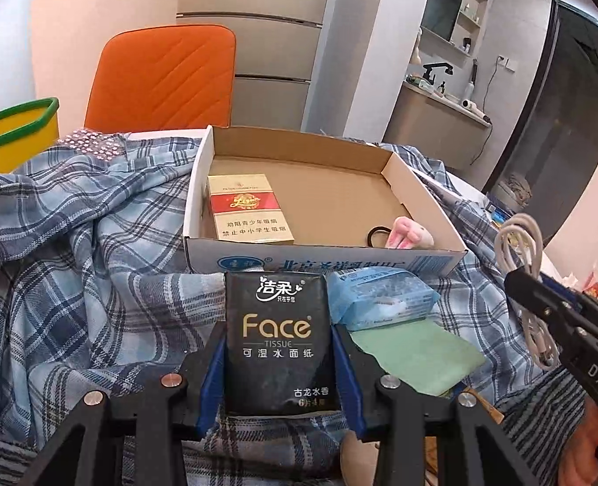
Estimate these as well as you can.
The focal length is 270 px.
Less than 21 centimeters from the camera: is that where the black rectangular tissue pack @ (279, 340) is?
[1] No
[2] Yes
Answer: [2] Yes
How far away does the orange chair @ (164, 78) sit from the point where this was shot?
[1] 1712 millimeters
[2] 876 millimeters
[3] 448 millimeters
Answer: [3] 448 millimeters
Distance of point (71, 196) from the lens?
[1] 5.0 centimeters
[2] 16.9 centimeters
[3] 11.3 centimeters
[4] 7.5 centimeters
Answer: [2] 16.9 centimeters
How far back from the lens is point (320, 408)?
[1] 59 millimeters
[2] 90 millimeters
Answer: [2] 90 millimeters
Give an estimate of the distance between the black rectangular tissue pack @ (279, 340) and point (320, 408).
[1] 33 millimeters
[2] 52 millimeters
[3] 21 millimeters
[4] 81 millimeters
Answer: [1] 33 millimeters
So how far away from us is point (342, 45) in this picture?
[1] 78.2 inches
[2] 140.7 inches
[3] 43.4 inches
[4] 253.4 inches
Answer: [3] 43.4 inches
